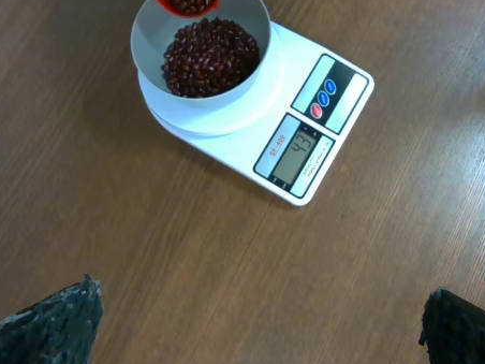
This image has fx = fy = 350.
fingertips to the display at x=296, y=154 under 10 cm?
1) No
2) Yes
1
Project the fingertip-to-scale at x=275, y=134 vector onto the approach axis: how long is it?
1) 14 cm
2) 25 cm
2
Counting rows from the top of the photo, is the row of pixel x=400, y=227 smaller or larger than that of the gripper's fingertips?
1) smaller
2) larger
1
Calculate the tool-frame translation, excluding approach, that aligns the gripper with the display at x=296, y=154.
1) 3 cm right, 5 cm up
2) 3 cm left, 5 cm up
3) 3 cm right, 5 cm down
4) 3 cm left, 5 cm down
3
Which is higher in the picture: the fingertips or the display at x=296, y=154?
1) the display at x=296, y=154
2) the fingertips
1
